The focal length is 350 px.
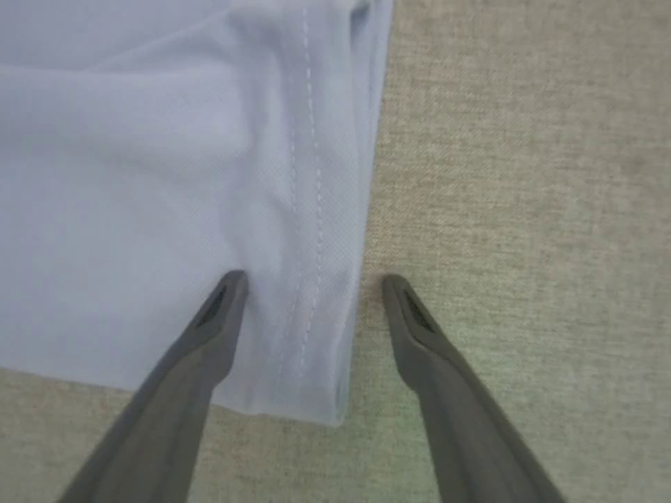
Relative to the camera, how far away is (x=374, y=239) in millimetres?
99

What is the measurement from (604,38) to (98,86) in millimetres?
148

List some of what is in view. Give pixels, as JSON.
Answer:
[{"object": "stitched hem", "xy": [307, 209]}]

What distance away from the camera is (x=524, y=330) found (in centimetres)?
9.9

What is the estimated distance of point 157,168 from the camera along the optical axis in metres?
0.105

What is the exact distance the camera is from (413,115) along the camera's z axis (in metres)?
0.097

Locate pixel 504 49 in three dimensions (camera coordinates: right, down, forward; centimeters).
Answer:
(4.6, -5.5, 9.7)

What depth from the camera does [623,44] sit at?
0.098 m

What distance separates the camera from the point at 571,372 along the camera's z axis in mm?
100

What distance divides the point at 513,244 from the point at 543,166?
2.2cm

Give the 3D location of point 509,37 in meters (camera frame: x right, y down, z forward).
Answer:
(0.047, -0.058, 0.097)

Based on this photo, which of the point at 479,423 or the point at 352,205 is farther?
the point at 352,205

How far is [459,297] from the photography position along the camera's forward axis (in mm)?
99

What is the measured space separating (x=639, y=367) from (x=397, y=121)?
0.312ft

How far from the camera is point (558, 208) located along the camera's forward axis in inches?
3.87

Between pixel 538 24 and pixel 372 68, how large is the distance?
0.152 ft

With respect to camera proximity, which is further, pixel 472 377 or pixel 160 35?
pixel 160 35
